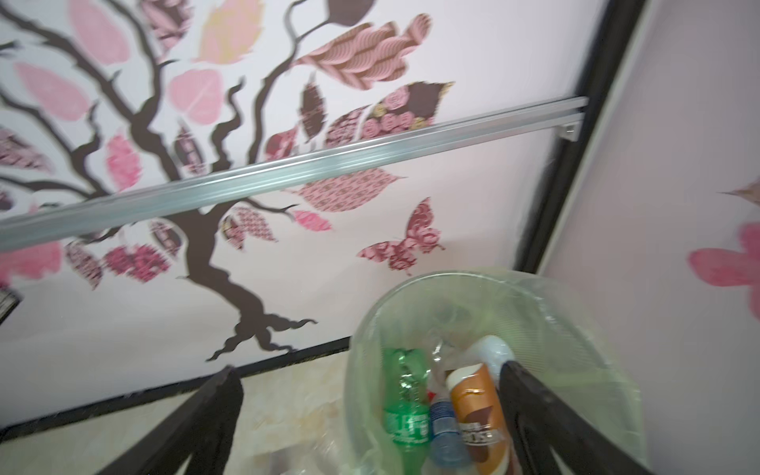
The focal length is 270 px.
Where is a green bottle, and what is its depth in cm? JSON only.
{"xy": [405, 407], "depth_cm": 34.0}
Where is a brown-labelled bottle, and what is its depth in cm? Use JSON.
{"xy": [477, 415], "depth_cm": 31.4}
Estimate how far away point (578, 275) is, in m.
0.49
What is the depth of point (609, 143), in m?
0.39
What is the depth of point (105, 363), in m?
0.54
